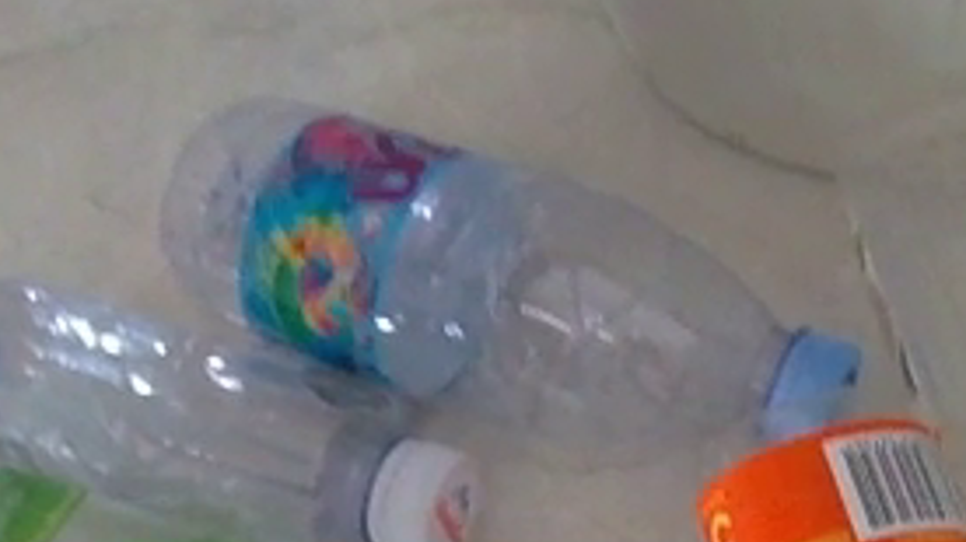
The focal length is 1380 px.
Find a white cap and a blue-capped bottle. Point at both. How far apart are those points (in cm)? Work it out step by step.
White cap: at (425, 505), depth ≈ 35.5 cm
Blue-capped bottle: at (516, 295), depth ≈ 35.9 cm
Offset in the image plane ≈ 5.9 cm
Depth offset = 35.9 - 35.5 = 0.4 cm
Distance = √(offset in the image plane² + depth offset²) = √(5.9² + 0.4²) = 5.9 cm
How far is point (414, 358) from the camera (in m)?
0.370
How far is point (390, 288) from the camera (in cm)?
36.0
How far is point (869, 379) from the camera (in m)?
0.371
